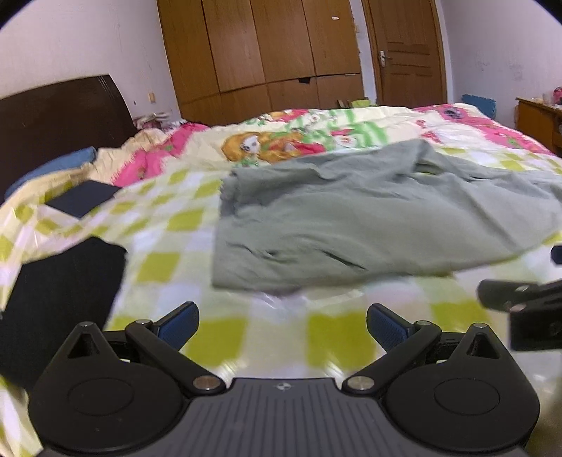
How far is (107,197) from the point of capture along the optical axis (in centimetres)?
62.9

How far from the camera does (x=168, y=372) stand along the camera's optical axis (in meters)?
0.063

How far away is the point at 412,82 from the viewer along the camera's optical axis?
7.174ft

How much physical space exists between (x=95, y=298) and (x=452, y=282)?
0.399 metres

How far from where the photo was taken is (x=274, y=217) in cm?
34.6

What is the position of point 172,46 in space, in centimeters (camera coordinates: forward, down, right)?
(168.4, -175.9, -99.0)

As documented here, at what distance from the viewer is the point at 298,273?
0.254 m

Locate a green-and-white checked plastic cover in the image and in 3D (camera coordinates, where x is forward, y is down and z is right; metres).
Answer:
(176, 225), at (0.383, -0.027, -0.166)

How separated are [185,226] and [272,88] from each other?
2.012m

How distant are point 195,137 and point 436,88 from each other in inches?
107.69

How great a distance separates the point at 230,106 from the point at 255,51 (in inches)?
21.44

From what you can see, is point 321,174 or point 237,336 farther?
point 321,174

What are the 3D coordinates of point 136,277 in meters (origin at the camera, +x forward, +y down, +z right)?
(0.293, 0.044, -0.186)

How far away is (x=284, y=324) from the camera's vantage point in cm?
21.0

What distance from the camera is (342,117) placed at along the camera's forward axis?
922mm

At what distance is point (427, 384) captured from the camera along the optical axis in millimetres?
53

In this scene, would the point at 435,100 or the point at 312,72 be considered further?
the point at 435,100

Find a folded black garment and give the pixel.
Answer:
(60,292)

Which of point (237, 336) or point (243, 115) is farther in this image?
point (243, 115)
